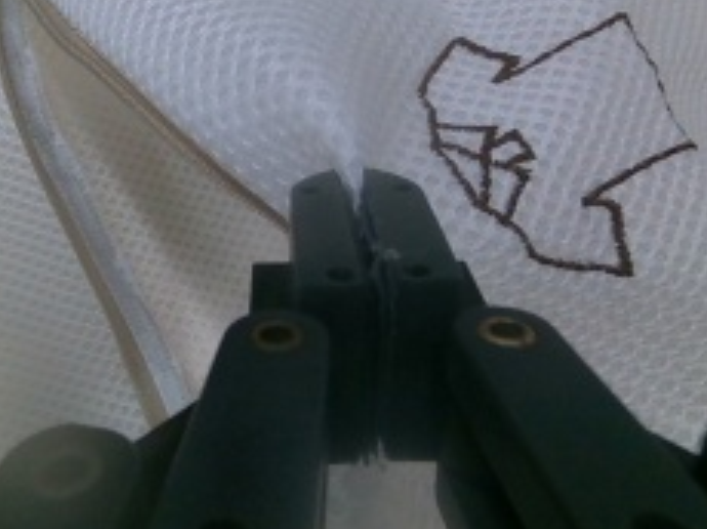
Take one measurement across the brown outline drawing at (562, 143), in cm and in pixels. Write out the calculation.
Real size ≈ 6.4 cm
Edges: (518, 55), (628, 275)
Apparent size = √((628 - 518)² + (275 - 55)²) = 246 px
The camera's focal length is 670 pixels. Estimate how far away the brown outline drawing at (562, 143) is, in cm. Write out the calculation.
Depth = focal length · real size / apparent size = 670 · 6.4 / 246 = 17.4 cm
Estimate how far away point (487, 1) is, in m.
0.188
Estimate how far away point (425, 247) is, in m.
0.090
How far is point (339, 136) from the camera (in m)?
0.137
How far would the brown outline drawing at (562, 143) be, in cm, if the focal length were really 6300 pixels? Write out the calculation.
Depth = focal length · real size / apparent size = 6300 · 6.4 / 246 = 163.9 cm
